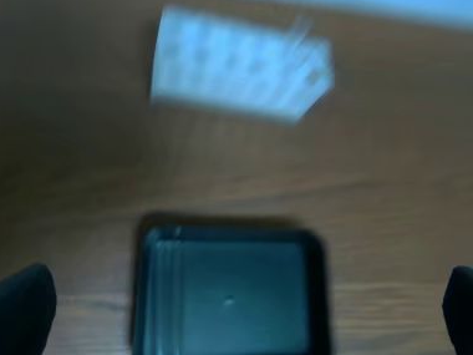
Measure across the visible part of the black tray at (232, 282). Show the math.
Real size ≈ 19.4 cm
Edge pixels: (136, 295), (326, 295)
Size in pixels = 326 − 136 = 190 px
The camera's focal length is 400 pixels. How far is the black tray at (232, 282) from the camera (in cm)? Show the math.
Distance from the camera = focal length × real size / size in pixels = 400 × 19.4 / 190 = 40.8 cm
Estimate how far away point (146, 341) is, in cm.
37.0
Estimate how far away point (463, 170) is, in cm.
53.8
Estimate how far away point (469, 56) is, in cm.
61.4
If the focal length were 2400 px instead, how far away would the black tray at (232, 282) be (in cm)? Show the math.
Distance from the camera = focal length × real size / size in pixels = 2400 × 19.4 / 190 = 245.1 cm
